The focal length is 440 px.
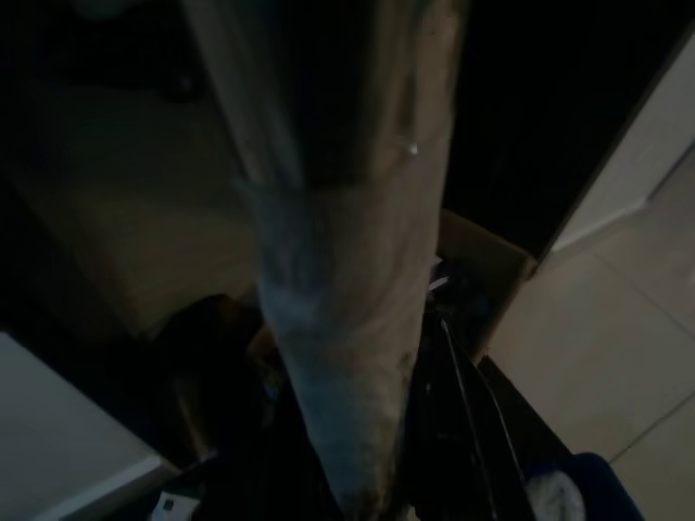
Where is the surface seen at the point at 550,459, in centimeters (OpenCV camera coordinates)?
(32.7, 31.7, 70.4)

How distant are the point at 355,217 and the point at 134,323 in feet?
2.716

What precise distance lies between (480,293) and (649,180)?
16.84 inches

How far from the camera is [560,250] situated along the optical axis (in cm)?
87.4

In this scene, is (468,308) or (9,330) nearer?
(9,330)

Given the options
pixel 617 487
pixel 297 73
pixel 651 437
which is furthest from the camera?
pixel 651 437

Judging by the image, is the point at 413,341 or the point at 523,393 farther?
the point at 523,393

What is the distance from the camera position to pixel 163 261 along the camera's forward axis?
2.772ft

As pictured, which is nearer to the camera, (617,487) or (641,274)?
(617,487)

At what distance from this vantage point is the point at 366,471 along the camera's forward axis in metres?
0.061

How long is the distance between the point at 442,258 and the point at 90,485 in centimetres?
65.6

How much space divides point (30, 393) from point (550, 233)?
80.0 centimetres

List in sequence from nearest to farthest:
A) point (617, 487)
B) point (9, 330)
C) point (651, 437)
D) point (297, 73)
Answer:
point (297, 73), point (9, 330), point (617, 487), point (651, 437)

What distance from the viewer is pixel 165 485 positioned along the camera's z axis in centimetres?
61.6

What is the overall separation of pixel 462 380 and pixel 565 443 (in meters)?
0.786

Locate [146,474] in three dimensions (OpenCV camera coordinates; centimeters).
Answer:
(-28.9, 30.0, 61.7)

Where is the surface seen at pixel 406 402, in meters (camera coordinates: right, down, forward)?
(0.008, 0.019, 0.059)

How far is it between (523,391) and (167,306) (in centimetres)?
65.8

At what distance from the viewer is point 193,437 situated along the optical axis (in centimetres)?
68.9

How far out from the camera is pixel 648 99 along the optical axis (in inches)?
23.50

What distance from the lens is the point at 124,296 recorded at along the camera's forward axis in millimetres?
795

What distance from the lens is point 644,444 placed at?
2.389ft

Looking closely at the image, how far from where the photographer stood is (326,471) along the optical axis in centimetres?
6.3
